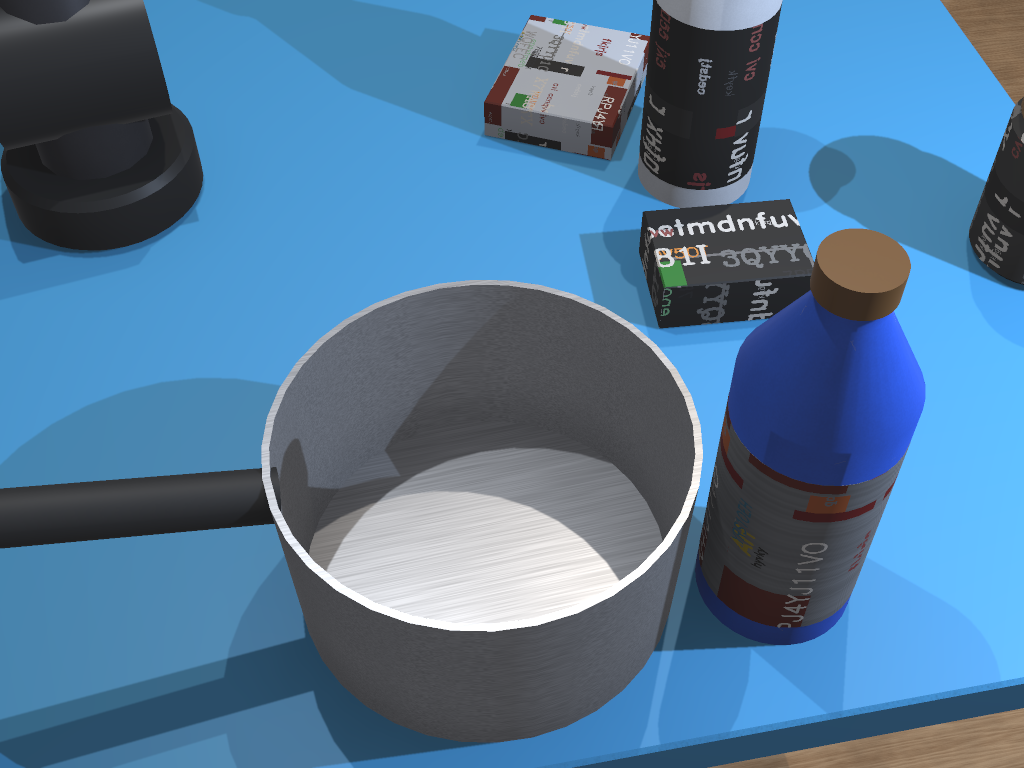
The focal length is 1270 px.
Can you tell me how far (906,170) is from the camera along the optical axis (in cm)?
73.4

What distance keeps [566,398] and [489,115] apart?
0.231m

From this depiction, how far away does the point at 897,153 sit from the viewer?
0.744 meters

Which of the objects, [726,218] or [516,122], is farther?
[516,122]

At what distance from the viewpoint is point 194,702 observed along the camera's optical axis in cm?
52.1

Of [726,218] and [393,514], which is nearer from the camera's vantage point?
[393,514]

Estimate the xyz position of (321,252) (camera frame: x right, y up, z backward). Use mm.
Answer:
(-104, 72, -692)

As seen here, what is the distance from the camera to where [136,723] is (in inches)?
20.29

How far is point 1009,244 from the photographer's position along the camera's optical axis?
0.655 metres

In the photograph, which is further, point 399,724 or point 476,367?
point 476,367

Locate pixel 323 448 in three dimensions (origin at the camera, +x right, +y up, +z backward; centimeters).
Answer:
(-8.3, -2.8, -55.6)

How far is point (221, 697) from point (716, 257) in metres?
0.320

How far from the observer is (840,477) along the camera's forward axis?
44.4cm

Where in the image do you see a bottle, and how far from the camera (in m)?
(811, 446), 0.435 m

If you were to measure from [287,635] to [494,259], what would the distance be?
24.4 cm

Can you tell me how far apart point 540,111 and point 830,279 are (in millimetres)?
358

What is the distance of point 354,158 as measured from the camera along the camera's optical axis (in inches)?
29.24

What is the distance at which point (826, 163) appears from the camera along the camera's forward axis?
0.738 meters
